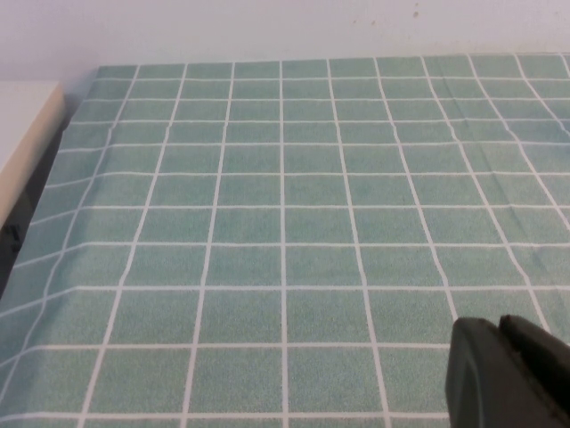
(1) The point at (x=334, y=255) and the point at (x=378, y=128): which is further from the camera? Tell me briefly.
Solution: the point at (x=378, y=128)
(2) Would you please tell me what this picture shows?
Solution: It shows a green surface with a grid of pale lines, with part of a dark gripper in the lower right corner.
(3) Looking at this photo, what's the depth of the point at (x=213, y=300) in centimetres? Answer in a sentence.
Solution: The point at (x=213, y=300) sits about 32.3 centimeters away.
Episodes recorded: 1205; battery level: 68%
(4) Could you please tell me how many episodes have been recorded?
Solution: 1205 episodes have been recorded.
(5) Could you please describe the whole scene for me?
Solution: A flat greenish surface marked with a grid of pale lines fills most of the view. A dark gripper part shows at the lower right, and a pale strip runs along the left edge. No loose objects are resting on the middle of the surface.
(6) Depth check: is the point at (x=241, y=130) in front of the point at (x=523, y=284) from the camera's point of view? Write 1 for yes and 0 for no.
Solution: 0
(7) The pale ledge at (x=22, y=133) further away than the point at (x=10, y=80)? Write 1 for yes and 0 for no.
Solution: 0
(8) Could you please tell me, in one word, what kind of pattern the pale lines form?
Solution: Grid
